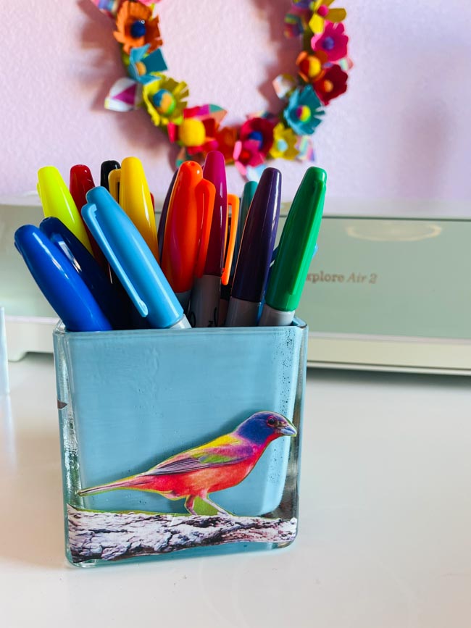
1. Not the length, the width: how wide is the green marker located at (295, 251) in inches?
Approximately 0.5 in.
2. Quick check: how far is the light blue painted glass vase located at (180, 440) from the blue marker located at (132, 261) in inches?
My estimate is 2.9 in.
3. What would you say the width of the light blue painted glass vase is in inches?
My estimate is 3.7 in.
